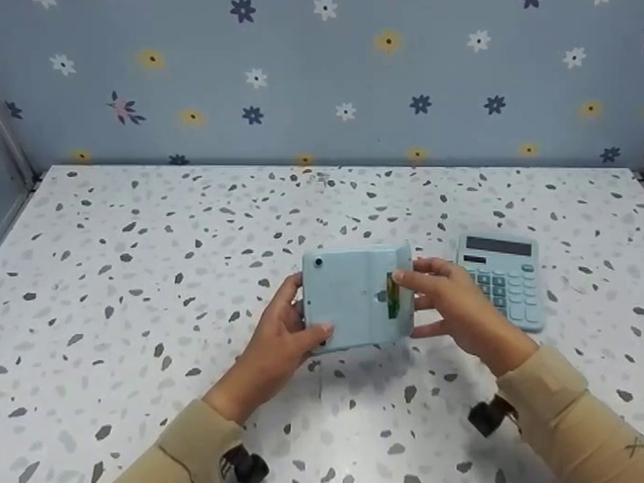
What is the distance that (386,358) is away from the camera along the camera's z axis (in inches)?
25.45

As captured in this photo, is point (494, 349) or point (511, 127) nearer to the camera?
point (494, 349)

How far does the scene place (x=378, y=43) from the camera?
0.76 metres

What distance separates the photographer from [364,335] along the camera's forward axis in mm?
574

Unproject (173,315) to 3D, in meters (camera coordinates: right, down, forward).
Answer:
(-0.206, 0.102, 0.700)

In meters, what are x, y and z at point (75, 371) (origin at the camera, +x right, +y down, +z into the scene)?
(-0.312, 0.164, 0.645)

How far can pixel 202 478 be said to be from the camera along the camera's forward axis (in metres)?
0.48

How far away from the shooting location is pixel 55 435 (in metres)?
0.59

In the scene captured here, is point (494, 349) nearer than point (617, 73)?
Yes

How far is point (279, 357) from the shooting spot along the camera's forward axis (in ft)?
1.69

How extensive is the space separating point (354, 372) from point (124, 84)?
1.976 ft

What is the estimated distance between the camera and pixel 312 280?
552 millimetres

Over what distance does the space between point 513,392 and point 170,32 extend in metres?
0.69

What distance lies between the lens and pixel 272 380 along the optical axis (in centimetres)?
51.5

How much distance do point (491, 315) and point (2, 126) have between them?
846 millimetres

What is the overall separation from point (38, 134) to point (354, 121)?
22.50 inches

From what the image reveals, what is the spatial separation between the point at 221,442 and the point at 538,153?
75.9cm

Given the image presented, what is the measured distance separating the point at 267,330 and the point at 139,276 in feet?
1.01

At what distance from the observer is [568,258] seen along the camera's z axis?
2.491ft

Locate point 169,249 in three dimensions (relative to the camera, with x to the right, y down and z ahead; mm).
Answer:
(-240, 11, 784)
